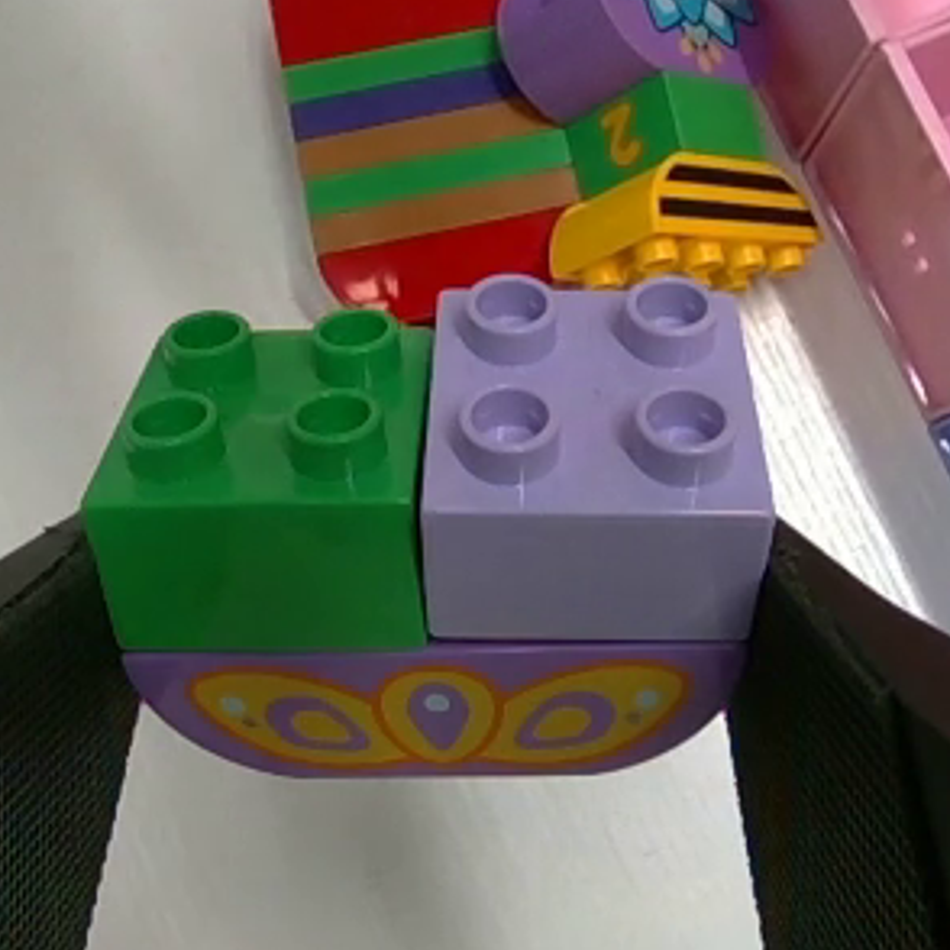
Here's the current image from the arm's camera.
**Question:** Is pulling the green brick near [253, 483] to the left in the photo a way to move it away from the lilac brick near [599, 505]?
**Answer:** yes

**Question:** Is the pixel column number of the green brick near [253, 483] higher than that of the image's centre column?
**Answer:** no

